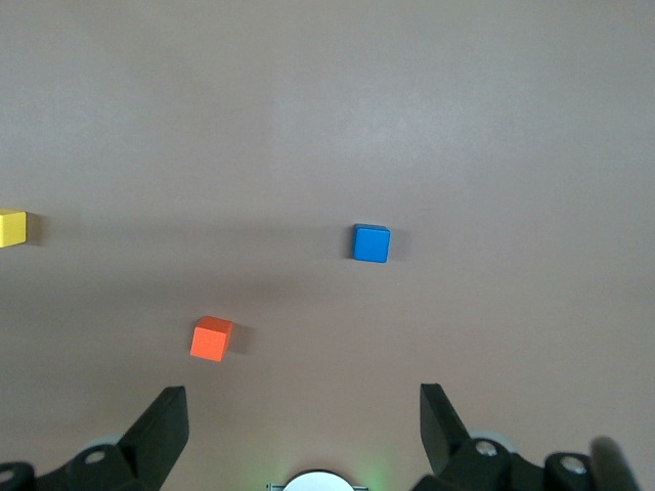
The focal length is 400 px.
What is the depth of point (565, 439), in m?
0.713
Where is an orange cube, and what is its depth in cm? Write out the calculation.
Pixel: (212, 332)
Edge pixels: (206, 358), (216, 318)
Size in the image = √((216 − 206)² + (358 − 318)²) = 41 px
Actual size ≈ 6.4 cm
Depth = focal length × actual size ÷ size in the image = 400 × 6.4 ÷ 41 = 62.4 cm
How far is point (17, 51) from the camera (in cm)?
57.9
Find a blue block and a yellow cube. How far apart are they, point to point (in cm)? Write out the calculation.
Blue block: pixel (372, 240), depth ≈ 58.9 cm
Yellow cube: pixel (12, 220), depth ≈ 59.7 cm
Gap across the image ≈ 54.6 cm
Depth gap = 59.7 − 58.9 = 0.8 cm
Straight-line distance = √(gap across the image² + depth gap²) = √(54.6² + 0.8²) = 54.6 cm
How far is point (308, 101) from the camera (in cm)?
59.8
